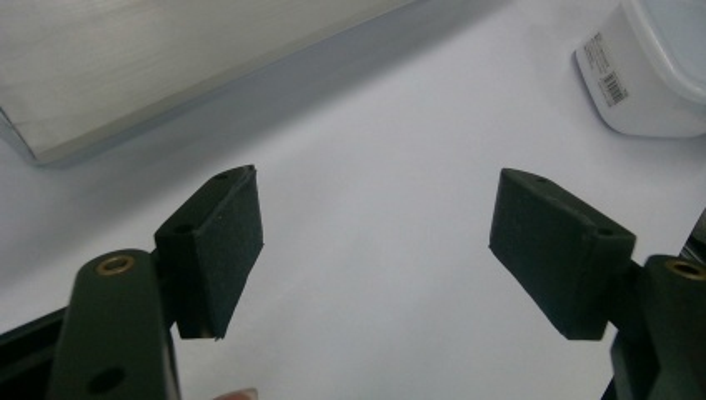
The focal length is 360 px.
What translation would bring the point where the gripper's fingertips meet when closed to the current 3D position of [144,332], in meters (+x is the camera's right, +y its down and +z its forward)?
(-0.037, 0.025, -0.052)

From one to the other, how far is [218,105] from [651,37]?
0.313 meters

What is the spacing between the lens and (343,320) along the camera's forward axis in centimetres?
19.2

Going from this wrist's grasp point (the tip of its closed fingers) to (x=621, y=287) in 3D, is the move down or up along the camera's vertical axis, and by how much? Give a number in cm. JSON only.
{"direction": "down", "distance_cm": 2.3}

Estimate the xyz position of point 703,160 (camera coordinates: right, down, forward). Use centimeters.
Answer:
(32.5, -3.7, 33.4)

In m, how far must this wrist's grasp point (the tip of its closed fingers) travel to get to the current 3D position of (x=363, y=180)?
0.122

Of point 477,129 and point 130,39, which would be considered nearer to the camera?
point 130,39

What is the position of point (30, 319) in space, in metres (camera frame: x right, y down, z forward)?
(-0.141, 0.052, 0.157)

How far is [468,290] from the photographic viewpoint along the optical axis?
21.9 centimetres

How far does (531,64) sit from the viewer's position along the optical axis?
0.322 meters

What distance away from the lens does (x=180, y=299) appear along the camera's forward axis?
0.251ft

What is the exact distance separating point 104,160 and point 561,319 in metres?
0.216

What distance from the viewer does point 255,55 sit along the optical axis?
0.743ft

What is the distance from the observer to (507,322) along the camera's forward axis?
0.712ft

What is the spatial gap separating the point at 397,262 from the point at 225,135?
0.127 m

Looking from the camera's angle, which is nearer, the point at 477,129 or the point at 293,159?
the point at 293,159

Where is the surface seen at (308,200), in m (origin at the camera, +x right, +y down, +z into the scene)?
(-0.026, 0.000, 0.214)

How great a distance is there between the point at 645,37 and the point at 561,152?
3.95 inches

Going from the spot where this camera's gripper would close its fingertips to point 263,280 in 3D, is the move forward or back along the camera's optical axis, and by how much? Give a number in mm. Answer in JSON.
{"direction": "forward", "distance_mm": 82}

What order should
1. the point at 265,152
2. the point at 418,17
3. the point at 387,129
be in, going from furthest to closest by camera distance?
the point at 418,17 > the point at 387,129 > the point at 265,152

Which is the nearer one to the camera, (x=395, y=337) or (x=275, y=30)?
(x=395, y=337)

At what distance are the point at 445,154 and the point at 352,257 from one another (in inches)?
4.09

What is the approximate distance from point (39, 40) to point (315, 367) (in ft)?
0.738

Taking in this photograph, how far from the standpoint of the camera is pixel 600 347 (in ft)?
0.746

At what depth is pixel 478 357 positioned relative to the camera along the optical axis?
0.669 ft

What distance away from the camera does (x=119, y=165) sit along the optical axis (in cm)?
19.2

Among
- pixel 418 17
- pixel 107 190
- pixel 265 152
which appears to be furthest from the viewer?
pixel 418 17
